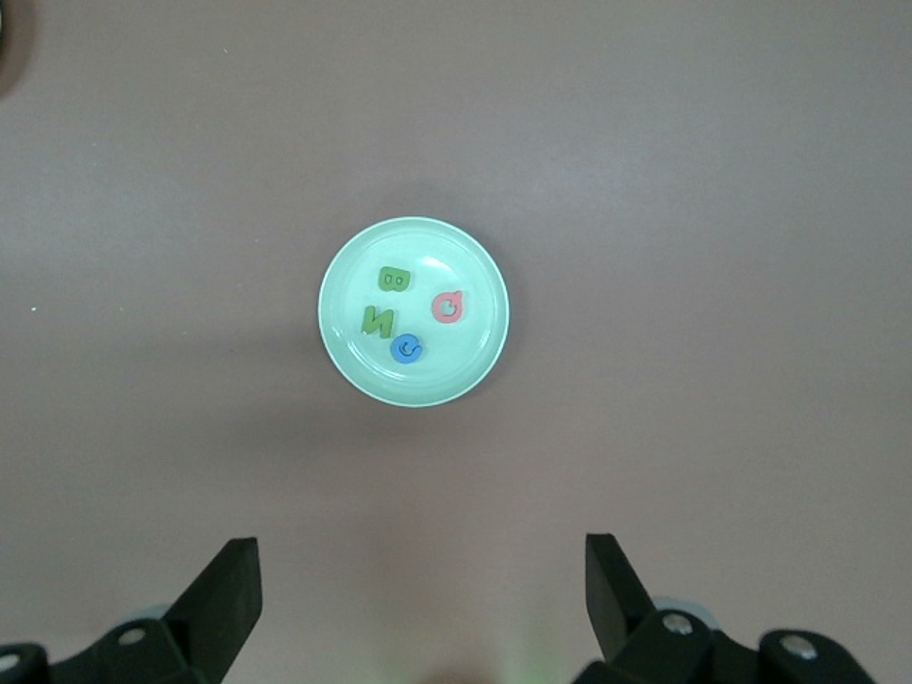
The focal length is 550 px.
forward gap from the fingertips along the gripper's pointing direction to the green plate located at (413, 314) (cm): 43.6
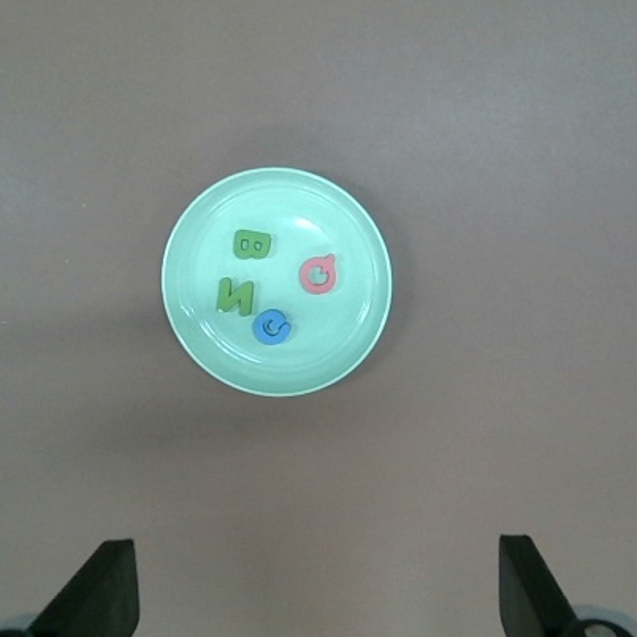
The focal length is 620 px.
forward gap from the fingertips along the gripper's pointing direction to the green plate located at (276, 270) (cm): 39.2
